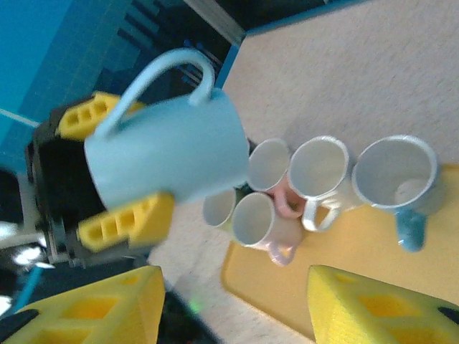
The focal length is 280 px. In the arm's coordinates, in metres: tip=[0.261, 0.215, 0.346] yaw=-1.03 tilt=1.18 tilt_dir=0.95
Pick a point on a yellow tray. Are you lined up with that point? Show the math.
Yellow tray: at (344, 251)
Where the gripper would land if lowered straight down: (452, 324)
Offset right in the picture ≈ -0.097 m
Offset up in the picture ≈ 0.098 m
Picture right, in the arm's axes = (cos(yaw), sin(yaw)) = (cos(-1.03), sin(-1.03)) = (0.515, -0.857)
Picture up, in the arm's axes = (-sin(yaw), cos(yaw)) = (0.857, 0.515)
Move = offset right × picture right + offset up × picture up = -0.097 × (0.515, -0.857) + 0.098 × (0.857, 0.515) = (0.034, 0.134) m
Goal = tip + move = (0.261, 0.215) + (0.034, 0.134) = (0.295, 0.349) m
Distance to move = √(0.034² + 0.134²) = 0.138 m
Lined up (within 0.02 m)? 0.138 ≥ 0.02, so no
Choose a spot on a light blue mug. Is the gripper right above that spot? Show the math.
Light blue mug: at (179, 144)
Where the gripper would land if lowered straight down: (452, 324)
Offset right in the picture ≈ -0.060 m
Offset up in the picture ≈ 0.096 m
Picture right, in the arm's axes = (cos(yaw), sin(yaw)) = (cos(-1.03), sin(-1.03)) = (0.515, -0.857)
Picture up, in the arm's axes = (-sin(yaw), cos(yaw)) = (0.857, 0.515)
Move = offset right × picture right + offset up × picture up = -0.060 × (0.515, -0.857) + 0.096 × (0.857, 0.515) = (0.051, 0.101) m
Goal = tip + move = (0.261, 0.215) + (0.051, 0.101) = (0.312, 0.316) m
Distance to move = √(0.051² + 0.101²) = 0.113 m
Lined up (within 0.02 m)? 0.113 ≥ 0.02, so no
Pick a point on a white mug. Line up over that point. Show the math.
White mug: at (319, 168)
Where the gripper would land if lowered straight down: (452, 324)
Offset right in the picture ≈ -0.074 m
Offset up in the picture ≈ 0.190 m
Picture right, in the arm's axes = (cos(yaw), sin(yaw)) = (cos(-1.03), sin(-1.03)) = (0.515, -0.857)
Picture up, in the arm's axes = (-sin(yaw), cos(yaw)) = (0.857, 0.515)
Move = offset right × picture right + offset up × picture up = -0.074 × (0.515, -0.857) + 0.190 × (0.857, 0.515) = (0.125, 0.161) m
Goal = tip + move = (0.261, 0.215) + (0.125, 0.161) = (0.386, 0.376) m
Distance to move = √(0.125² + 0.161²) = 0.204 m
Already lined up (within 0.02 m)? 0.204 ≥ 0.02, so no
